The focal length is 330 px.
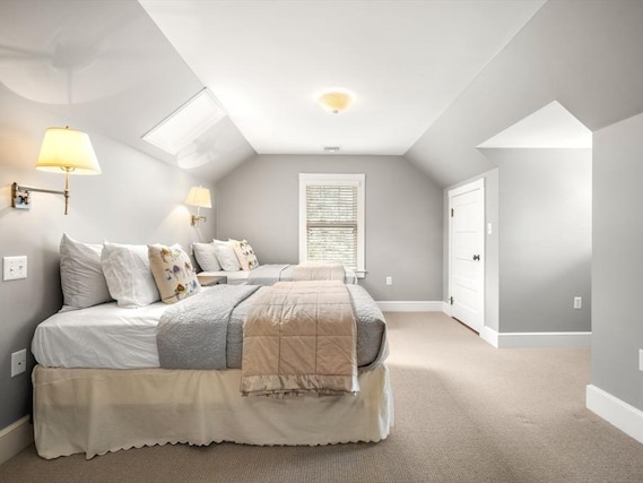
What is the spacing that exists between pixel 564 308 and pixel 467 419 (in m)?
2.16

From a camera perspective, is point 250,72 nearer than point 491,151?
Yes

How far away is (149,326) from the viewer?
5.97ft

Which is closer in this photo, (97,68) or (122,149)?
(97,68)

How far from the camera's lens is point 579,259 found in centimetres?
338

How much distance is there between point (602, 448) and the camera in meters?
1.78

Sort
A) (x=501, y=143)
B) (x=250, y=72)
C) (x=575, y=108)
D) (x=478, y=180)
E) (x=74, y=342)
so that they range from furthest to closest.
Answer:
(x=478, y=180) > (x=501, y=143) > (x=250, y=72) > (x=575, y=108) > (x=74, y=342)

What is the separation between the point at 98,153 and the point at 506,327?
161 inches

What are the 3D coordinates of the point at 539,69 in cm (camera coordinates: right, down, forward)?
(146, -115, 214)

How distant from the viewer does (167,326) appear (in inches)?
71.0

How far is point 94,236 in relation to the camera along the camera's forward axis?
2426 mm

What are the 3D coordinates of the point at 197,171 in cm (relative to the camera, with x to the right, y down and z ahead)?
(-158, -90, 426)

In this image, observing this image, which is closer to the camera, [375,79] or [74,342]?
[74,342]

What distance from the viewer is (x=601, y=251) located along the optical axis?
214cm

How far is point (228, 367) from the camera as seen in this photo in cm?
182

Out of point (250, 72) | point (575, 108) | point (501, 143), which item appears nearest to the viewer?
point (575, 108)

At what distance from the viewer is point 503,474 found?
1589 millimetres

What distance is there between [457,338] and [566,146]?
2.37m

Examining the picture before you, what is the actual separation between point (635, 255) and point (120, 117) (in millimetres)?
3561

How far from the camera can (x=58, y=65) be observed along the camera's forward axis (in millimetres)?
1852

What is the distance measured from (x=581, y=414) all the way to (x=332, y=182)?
13.1ft

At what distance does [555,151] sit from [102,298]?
13.9 feet

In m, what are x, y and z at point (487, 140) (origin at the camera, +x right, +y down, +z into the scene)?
(1.66, -1.00, 3.22)
